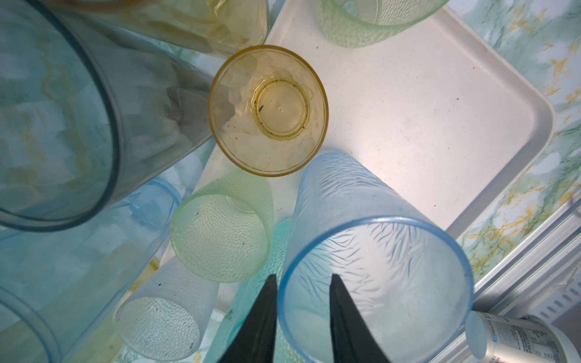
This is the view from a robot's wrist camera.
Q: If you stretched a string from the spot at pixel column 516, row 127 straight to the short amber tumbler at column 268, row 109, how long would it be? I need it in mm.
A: Around 244 millimeters.
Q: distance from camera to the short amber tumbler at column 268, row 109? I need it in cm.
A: Somewhere near 19.4 centimeters.
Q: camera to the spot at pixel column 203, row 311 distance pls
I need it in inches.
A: 7.1 inches or so.
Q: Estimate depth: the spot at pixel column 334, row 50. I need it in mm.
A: Around 183 millimeters.
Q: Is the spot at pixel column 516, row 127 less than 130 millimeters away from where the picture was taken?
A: no
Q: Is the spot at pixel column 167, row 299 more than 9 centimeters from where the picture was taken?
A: yes
